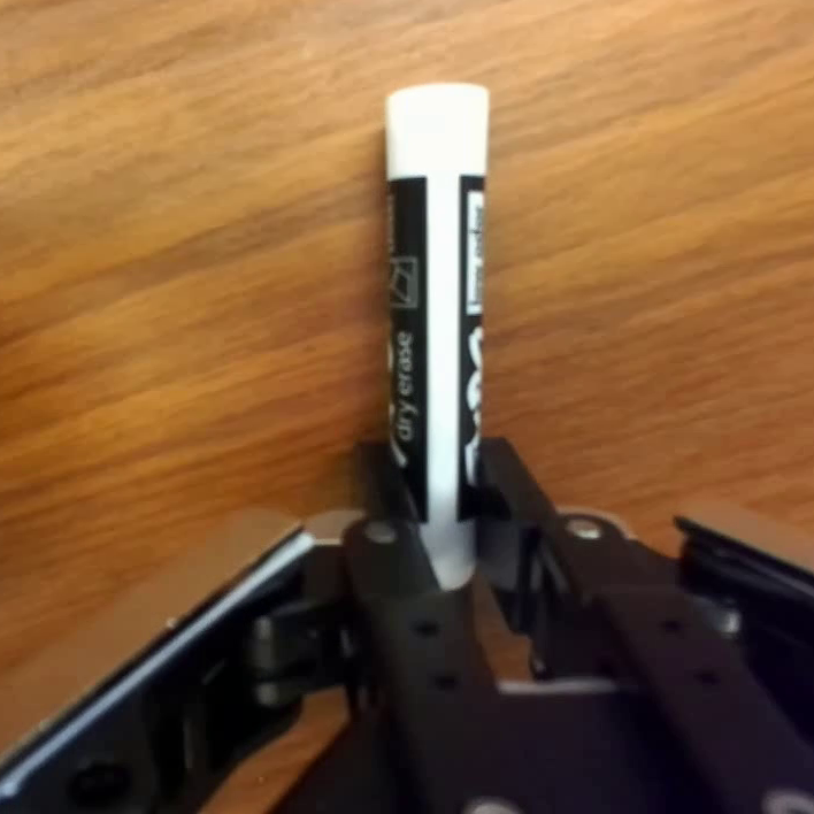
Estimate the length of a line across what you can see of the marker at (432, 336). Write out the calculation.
True span ≈ 1.6 cm
Edge pixels: (390, 336), (481, 336)
Apparent span = 481 - 390 = 91 px
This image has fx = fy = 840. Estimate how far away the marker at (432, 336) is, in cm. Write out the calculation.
Depth = focal length * true span / apparent span = 840 * 1.6 / 91 = 14.8 cm
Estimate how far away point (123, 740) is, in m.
0.087
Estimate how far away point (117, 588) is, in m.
0.188
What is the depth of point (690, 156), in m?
0.168
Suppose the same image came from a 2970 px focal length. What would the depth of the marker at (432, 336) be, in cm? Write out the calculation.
Depth = focal length * true span / apparent span = 2970 * 1.6 / 91 = 52.2 cm
